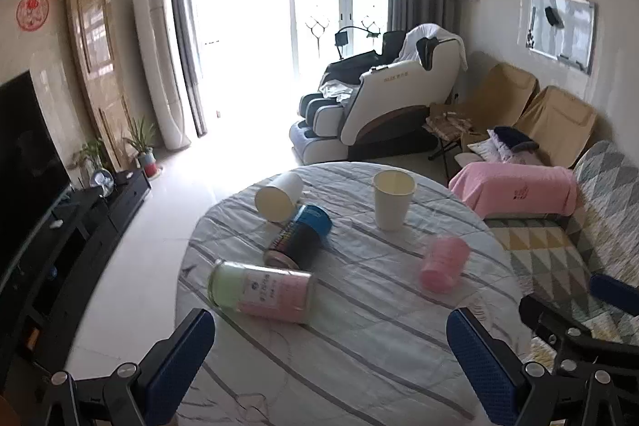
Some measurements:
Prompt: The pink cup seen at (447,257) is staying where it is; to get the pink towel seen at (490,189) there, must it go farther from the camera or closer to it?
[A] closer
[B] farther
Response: [A] closer

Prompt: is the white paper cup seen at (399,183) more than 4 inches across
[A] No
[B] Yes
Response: [A] No

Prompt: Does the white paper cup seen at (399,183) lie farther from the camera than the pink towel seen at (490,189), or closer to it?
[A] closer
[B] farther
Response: [A] closer

